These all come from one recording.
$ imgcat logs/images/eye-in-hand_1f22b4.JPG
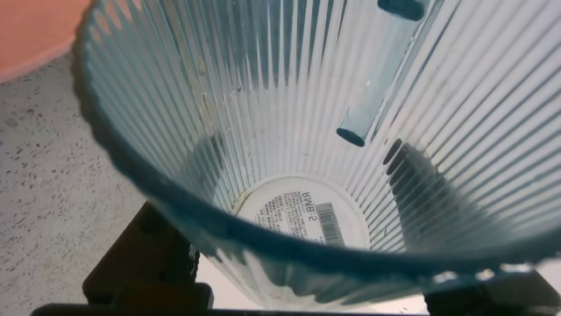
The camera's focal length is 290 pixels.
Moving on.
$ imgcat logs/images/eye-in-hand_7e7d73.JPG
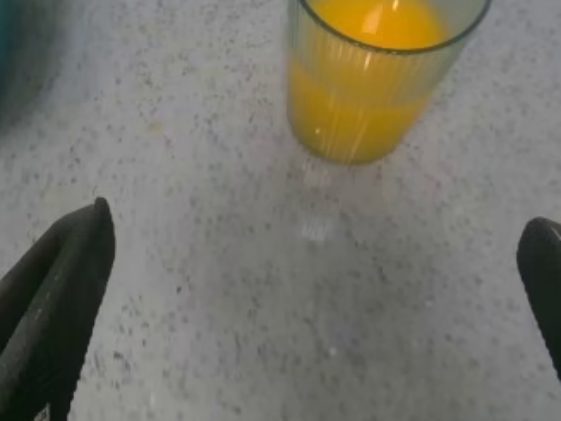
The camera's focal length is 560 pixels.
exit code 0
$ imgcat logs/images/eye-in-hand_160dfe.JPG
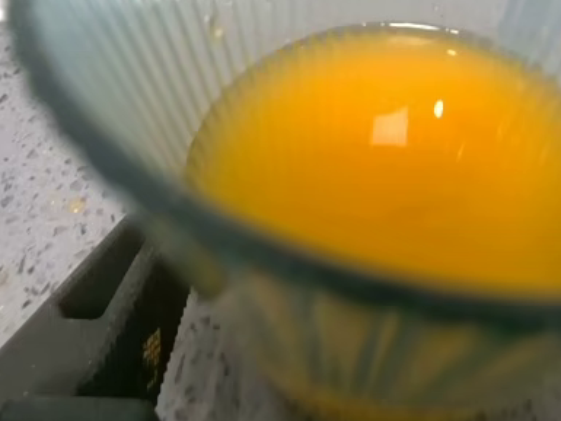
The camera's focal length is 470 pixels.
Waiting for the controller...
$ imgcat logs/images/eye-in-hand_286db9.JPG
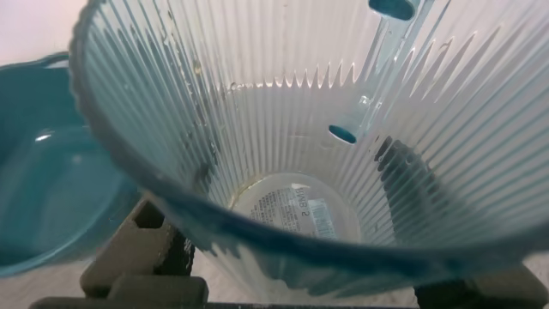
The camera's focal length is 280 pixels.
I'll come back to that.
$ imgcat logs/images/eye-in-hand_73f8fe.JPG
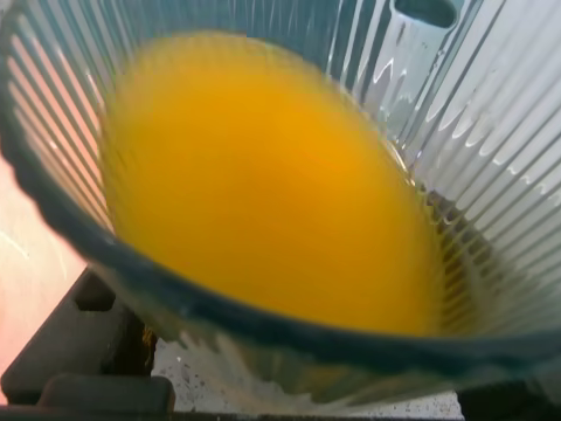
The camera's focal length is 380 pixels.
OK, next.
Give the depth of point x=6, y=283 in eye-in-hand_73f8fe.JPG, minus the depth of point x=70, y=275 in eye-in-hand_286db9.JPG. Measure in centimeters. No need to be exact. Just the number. -8
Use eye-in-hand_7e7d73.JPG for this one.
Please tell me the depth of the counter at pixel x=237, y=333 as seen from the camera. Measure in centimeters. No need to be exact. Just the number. 28
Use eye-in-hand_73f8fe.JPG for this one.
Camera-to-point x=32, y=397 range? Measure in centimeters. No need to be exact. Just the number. 6
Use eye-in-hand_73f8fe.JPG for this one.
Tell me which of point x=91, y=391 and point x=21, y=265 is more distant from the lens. point x=21, y=265
